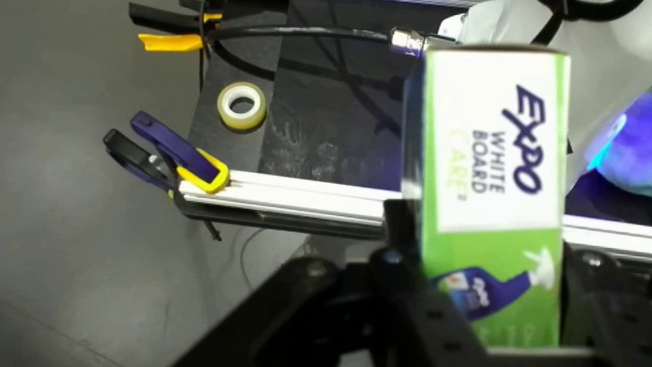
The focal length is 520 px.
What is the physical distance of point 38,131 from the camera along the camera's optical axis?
163.6 cm

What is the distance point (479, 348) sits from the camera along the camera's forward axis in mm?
86

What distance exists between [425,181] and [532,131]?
2.9 cm

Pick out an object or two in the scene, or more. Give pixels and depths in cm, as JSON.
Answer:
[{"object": "Expo box", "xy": [498, 146], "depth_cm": 12.3}, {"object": "black platform", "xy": [314, 139], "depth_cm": 49.0}, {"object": "metal rail", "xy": [300, 200], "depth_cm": 44.4}, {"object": "grey floor", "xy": [57, 161], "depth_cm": 159.6}]

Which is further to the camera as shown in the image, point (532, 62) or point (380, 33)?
point (380, 33)

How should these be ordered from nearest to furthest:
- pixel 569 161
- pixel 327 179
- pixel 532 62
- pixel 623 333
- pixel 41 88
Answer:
1. pixel 623 333
2. pixel 532 62
3. pixel 569 161
4. pixel 327 179
5. pixel 41 88

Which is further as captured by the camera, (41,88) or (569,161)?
(41,88)

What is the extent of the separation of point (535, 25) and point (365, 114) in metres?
0.230

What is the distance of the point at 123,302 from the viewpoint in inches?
56.12

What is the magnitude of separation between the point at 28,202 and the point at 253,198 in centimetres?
134.9

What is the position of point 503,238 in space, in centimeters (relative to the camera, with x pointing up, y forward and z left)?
(-1.4, 12.5, -4.4)

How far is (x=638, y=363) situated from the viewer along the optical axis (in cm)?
8.1

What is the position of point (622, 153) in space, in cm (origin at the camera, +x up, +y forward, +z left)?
(2.7, 43.9, -26.2)

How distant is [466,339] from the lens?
0.291ft

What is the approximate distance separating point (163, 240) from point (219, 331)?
145.9 centimetres

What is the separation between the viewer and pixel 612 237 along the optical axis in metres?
0.423

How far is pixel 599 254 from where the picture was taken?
125 mm

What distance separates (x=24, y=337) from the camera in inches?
55.07
